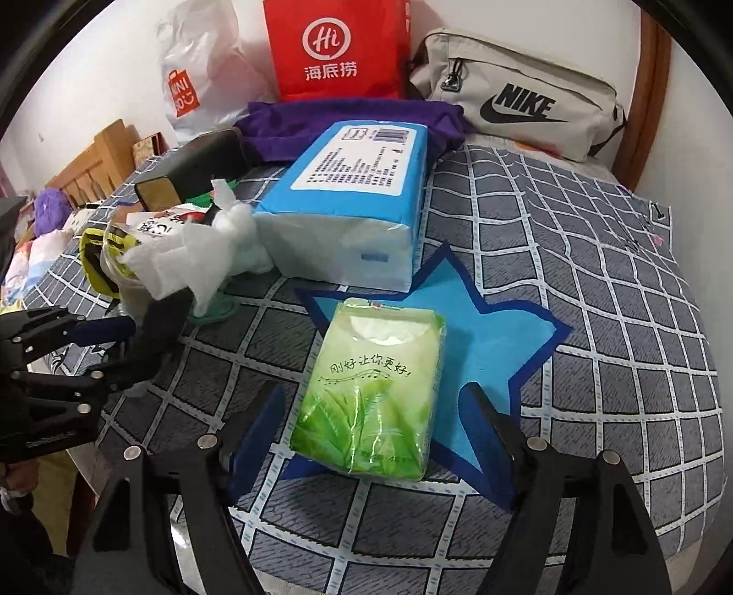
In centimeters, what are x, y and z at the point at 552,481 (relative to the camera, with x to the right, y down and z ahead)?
(4.6, 4.4, 5.1)

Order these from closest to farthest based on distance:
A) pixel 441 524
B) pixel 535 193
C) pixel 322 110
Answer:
pixel 441 524, pixel 535 193, pixel 322 110

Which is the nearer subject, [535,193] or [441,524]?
[441,524]

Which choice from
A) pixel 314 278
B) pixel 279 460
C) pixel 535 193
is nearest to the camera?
pixel 279 460

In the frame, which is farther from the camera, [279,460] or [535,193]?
[535,193]

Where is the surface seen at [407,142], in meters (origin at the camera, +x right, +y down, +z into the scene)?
(0.026, -0.124, 0.180)

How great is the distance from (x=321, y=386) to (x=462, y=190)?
0.735ft

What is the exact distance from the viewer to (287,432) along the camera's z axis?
12.5cm

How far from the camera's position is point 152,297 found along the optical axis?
0.291 feet

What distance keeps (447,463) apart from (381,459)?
38mm

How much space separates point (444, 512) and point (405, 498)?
19 millimetres

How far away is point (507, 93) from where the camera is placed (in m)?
0.286

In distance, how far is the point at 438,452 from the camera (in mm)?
109

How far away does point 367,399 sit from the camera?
0.098 metres

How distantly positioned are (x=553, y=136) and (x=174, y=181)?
50.2cm

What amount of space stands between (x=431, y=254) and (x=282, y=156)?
0.209 m

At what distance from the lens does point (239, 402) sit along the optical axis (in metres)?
0.134

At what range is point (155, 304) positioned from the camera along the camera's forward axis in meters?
0.089

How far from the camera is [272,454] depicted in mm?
118

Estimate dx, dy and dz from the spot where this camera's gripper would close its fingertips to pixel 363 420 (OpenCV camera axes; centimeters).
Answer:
(-0.4, 0.2, -3.5)

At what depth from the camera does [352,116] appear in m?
0.381

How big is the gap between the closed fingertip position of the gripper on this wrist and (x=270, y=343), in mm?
65

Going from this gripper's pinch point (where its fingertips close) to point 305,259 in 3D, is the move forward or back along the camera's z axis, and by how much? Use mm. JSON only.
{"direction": "forward", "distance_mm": 34}

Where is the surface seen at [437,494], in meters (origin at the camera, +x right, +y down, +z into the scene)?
(0.028, 0.078, 0.100)

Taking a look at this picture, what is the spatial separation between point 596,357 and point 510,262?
3.43 inches

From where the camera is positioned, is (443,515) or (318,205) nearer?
(443,515)

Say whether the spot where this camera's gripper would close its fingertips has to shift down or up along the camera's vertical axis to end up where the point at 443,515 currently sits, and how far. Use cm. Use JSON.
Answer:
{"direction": "down", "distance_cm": 5.1}
